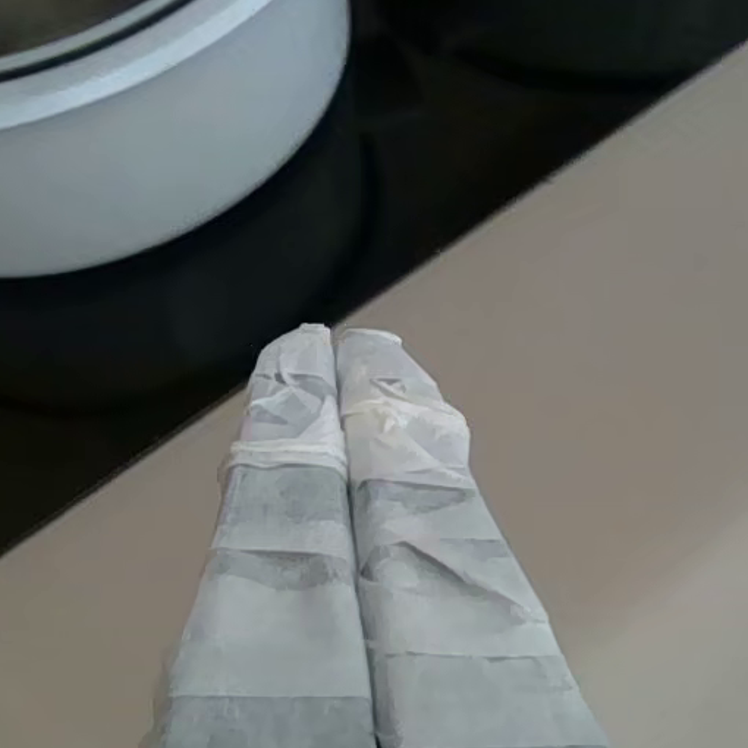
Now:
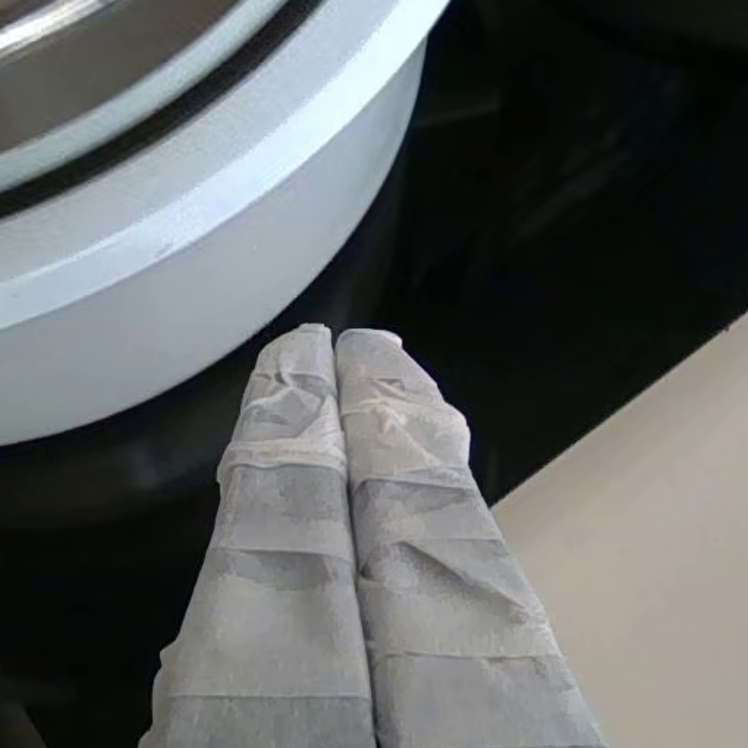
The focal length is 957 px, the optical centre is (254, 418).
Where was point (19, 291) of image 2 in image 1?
[95, 86]
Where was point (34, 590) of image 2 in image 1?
[105, 353]
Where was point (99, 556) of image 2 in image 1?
[146, 332]
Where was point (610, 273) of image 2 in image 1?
[478, 158]
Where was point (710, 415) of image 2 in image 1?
[544, 227]
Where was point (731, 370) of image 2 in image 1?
[558, 202]
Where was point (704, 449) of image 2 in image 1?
[540, 245]
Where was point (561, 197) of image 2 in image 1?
[446, 122]
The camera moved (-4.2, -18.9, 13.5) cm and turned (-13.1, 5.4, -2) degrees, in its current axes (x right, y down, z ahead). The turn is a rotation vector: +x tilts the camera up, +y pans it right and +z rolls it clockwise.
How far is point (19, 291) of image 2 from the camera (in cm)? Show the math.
Match in image 1: (95, 86)
Lens distortion: small
Without the rotation = (95, 86) rotated by (13.1, -5.4, 2) degrees = (-7, -205)
Parallax in y = -205 - 291 = -496 px
Pixels from centre = -205 - 418 = -623 px
Depth = (focal length × move down - pixels from centre × move ahead) / parallax = (957 × (-18.9) - (-623) × 13.5) / (-496) = (-18087.3 - (-8410.5)) / (-496) = -9676.8 / (-496) = 19.5 cm
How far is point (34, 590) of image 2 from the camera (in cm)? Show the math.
Match in image 1: (105, 353)
Lens distortion: small
Without the rotation = (105, 353) rotated by (13.1, -5.4, 2) degrees = (8, 115)
Parallax in y = 115 - 590 = -475 px
Pixels from centre = 115 - 418 = -303 px
Depth = (focal length × move down - pixels from centre × move ahead) / parallax = (957 × (-18.9) - (-303) × 13.5) / (-475) = (-18087.3 - (-4090.5)) / (-475) = -13996.8 / (-475) = 29.5 cm
